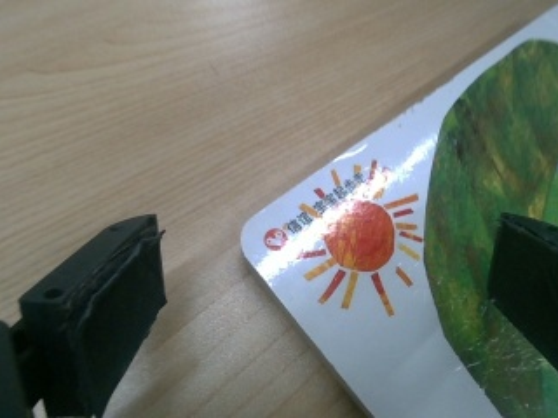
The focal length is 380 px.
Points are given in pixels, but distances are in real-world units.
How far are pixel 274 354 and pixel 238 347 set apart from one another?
0.011 meters

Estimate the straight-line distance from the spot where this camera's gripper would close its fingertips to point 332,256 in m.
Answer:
0.009

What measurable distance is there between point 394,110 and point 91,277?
0.127 metres

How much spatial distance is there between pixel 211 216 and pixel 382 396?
74mm

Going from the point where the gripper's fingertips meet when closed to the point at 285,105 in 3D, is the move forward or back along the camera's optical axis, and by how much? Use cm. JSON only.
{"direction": "forward", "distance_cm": 3.4}

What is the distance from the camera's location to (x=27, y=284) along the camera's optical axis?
0.111 metres

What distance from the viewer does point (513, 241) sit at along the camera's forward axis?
8.3 centimetres

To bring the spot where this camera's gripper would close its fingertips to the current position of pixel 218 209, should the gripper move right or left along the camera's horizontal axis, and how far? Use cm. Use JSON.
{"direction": "left", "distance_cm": 3.1}

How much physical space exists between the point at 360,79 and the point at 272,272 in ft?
0.302

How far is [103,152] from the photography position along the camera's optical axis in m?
0.131

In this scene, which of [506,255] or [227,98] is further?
[227,98]

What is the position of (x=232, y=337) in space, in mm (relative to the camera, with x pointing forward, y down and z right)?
(109, 37, -13)

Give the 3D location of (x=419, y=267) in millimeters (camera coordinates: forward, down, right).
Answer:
(117, 18, 44)

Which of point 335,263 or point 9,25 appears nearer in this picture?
point 335,263

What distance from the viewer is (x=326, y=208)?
4.81 inches

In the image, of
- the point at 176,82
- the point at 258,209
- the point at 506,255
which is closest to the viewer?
the point at 506,255

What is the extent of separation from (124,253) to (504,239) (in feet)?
0.272

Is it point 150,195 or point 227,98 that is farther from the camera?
point 227,98

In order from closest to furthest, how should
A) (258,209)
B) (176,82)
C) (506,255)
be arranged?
(506,255) → (258,209) → (176,82)

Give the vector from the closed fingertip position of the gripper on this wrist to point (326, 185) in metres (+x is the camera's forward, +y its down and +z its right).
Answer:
(0.013, -0.015, 0.005)

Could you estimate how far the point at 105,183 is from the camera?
0.126 m

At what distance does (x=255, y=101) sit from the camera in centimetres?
14.6

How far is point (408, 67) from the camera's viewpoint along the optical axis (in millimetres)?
161

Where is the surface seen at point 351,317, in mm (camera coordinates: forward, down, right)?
(109, 32, 21)

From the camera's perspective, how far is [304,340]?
11.0 centimetres

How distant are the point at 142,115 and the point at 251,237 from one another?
6.4 cm

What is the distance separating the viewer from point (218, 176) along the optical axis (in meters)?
0.131
